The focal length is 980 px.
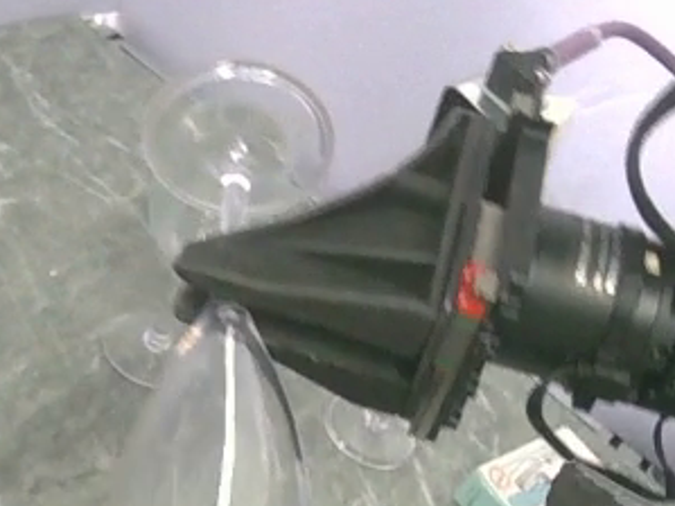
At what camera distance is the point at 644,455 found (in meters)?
0.794

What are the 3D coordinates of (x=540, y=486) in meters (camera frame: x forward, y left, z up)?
(0.645, -0.136, -0.157)

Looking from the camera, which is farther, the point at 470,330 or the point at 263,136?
the point at 263,136

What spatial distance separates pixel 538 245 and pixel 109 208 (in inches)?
19.53

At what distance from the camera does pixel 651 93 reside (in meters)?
0.730

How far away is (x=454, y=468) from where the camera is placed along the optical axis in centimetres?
67.4

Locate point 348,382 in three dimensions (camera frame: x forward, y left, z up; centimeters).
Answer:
(31.1, -0.4, -4.2)

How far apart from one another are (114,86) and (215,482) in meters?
0.673

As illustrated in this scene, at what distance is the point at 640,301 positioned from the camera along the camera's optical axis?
310 millimetres

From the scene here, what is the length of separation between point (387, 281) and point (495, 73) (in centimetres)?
12.6

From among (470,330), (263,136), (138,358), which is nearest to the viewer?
(470,330)

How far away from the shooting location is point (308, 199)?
349 millimetres

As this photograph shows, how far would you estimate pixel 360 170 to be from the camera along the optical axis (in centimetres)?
89.1

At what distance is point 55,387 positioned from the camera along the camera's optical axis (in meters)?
0.588

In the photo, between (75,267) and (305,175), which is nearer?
(305,175)

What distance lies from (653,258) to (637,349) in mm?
30

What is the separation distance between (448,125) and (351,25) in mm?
528

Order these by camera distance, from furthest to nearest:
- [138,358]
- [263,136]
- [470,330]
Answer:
[138,358] > [263,136] > [470,330]

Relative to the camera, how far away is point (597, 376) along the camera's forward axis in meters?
0.314

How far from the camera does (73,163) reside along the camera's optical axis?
768 millimetres

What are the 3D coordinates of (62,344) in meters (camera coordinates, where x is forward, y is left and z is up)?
(0.617, 0.177, -0.059)
